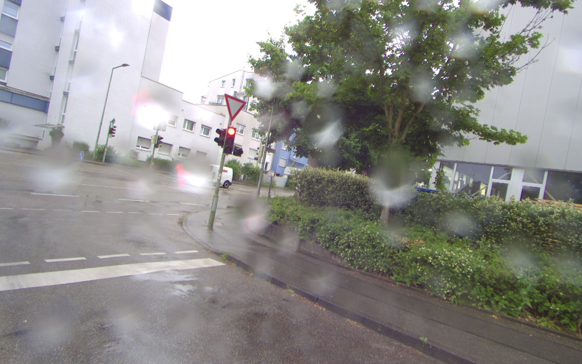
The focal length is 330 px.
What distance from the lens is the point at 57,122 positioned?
99.8ft

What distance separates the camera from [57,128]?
30342 millimetres

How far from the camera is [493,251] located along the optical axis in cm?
668

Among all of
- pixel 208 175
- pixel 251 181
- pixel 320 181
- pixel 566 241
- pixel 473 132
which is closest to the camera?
pixel 566 241

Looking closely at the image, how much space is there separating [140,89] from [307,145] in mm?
27167

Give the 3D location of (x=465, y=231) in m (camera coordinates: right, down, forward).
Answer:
(3.85, 1.05, 7.11)

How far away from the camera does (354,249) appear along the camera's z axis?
6.82m

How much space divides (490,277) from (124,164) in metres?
32.6

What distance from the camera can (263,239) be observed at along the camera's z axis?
30.3ft

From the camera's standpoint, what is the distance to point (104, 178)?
19941 millimetres

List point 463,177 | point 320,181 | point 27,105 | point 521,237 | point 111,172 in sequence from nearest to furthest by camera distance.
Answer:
point 521,237 < point 320,181 < point 463,177 < point 111,172 < point 27,105

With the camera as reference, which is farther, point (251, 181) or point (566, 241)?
point (251, 181)

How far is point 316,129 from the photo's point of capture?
49.0 ft

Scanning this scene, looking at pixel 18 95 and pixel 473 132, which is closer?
pixel 473 132

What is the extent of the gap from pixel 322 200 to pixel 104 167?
76.6ft

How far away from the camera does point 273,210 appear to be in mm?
10054

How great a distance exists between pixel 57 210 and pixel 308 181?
289 inches

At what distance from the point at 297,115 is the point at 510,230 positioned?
1042 centimetres

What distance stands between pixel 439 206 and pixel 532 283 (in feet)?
9.95

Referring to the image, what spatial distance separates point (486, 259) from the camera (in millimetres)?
5663

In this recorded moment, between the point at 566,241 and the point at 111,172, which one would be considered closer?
the point at 566,241

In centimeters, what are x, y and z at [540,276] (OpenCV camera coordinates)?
(381, 139, 490)

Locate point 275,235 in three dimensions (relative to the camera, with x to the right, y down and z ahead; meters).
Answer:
(-0.43, 1.43, 8.97)
